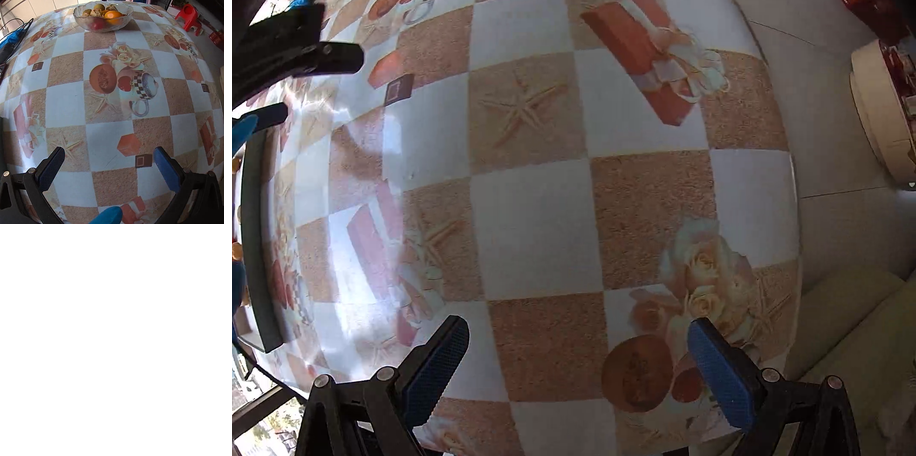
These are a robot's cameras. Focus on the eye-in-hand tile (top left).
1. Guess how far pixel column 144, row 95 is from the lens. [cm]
17.9 cm
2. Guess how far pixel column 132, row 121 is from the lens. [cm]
16.6 cm
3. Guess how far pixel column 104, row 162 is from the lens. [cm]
15.3 cm
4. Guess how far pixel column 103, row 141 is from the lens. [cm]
15.8 cm
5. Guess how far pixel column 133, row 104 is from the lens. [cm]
17.4 cm
